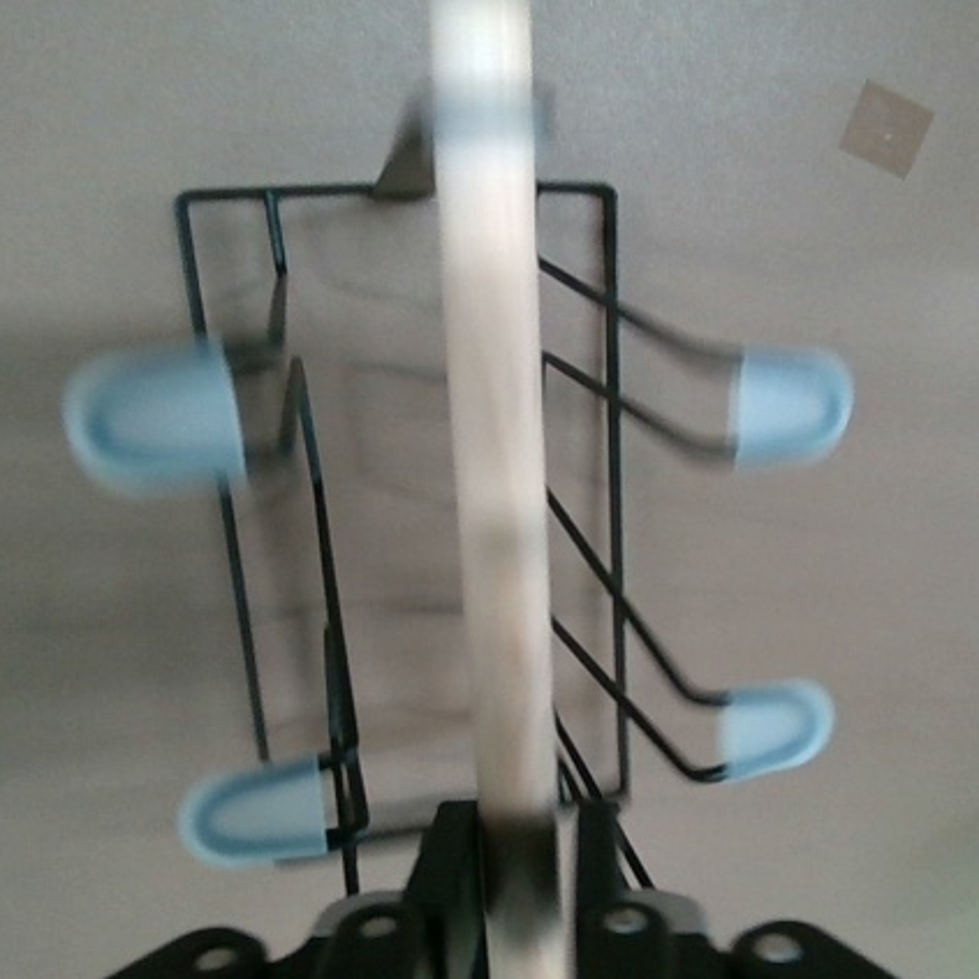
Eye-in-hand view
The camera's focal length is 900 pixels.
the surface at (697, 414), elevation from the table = 0mm
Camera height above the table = 299mm
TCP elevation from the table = 170mm
